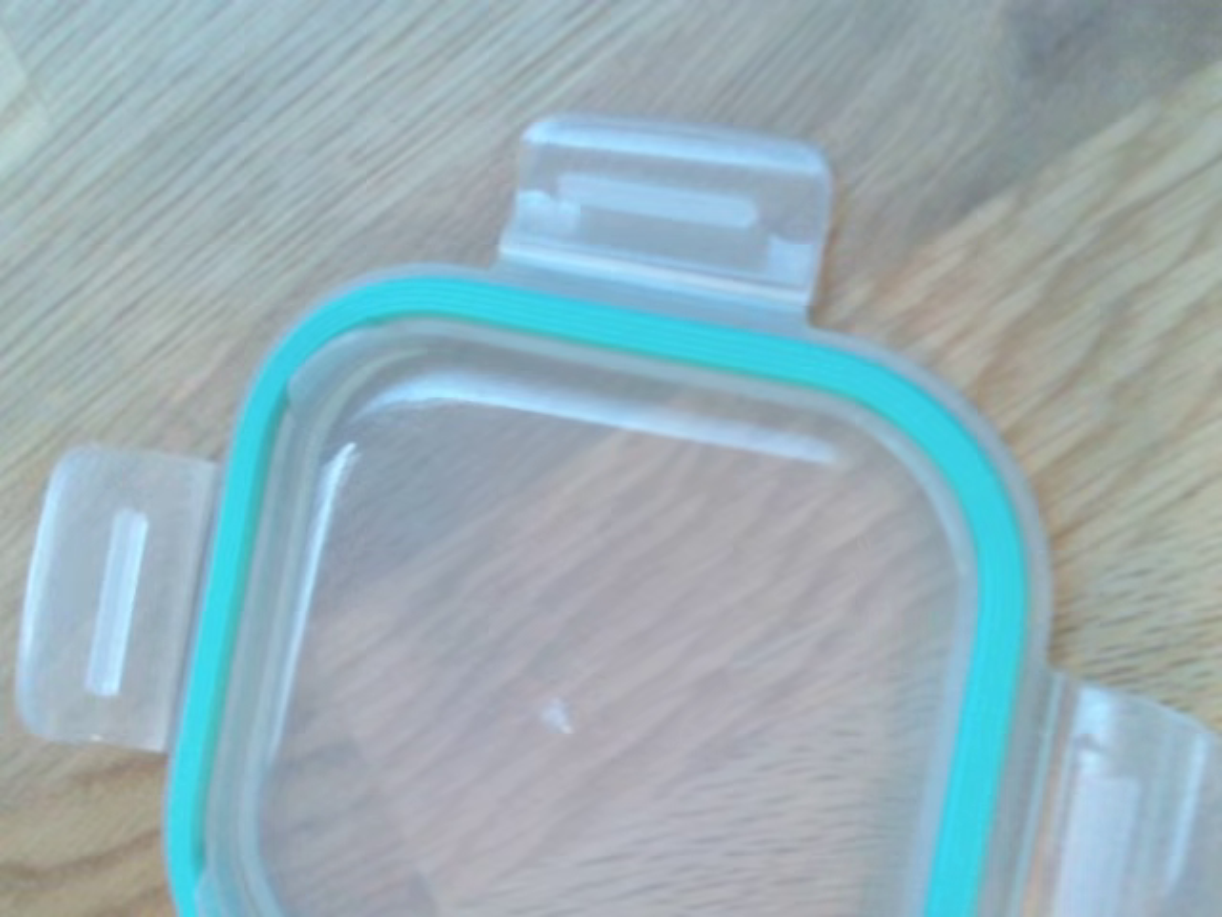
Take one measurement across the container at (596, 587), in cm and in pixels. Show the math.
Physical size ≈ 16.8 cm
Edges: (42, 516), (1035, 516)
Size in the image = 1035 - 42 = 993 px
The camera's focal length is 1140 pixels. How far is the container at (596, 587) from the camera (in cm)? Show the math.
Depth = focal length * physical size / size in the image = 1140 * 16.8 / 993 = 19.3 cm
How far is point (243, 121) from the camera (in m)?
0.20
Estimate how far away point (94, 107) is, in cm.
20.8
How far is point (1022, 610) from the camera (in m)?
0.16
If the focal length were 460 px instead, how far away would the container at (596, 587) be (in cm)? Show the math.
Depth = focal length * physical size / size in the image = 460 * 16.8 / 993 = 7.8 cm
